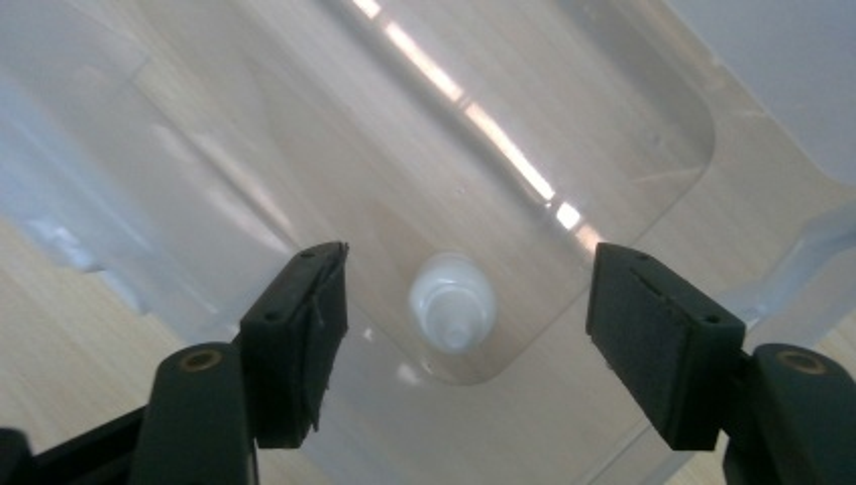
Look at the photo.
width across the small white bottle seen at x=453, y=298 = 4 cm
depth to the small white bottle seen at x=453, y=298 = 21 cm
